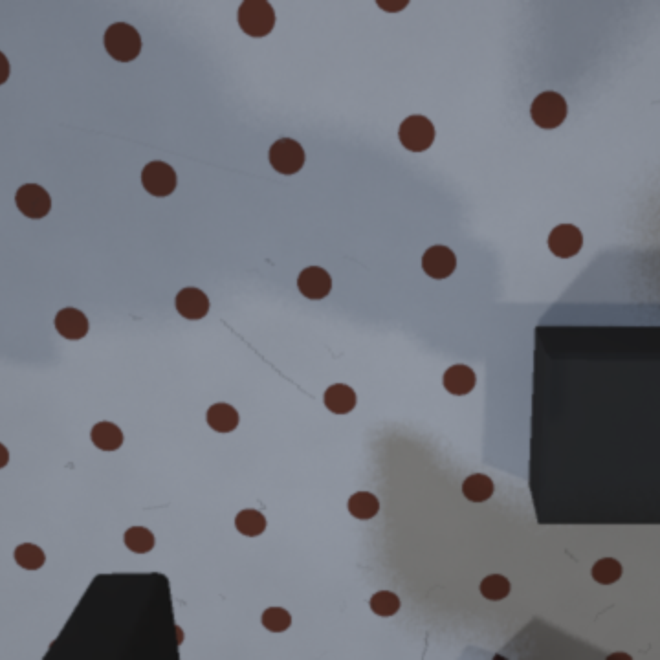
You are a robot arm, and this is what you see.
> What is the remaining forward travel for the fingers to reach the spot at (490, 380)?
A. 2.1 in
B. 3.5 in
B.
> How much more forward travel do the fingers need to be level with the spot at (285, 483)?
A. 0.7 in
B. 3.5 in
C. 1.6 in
B.
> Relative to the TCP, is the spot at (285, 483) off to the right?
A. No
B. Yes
A.
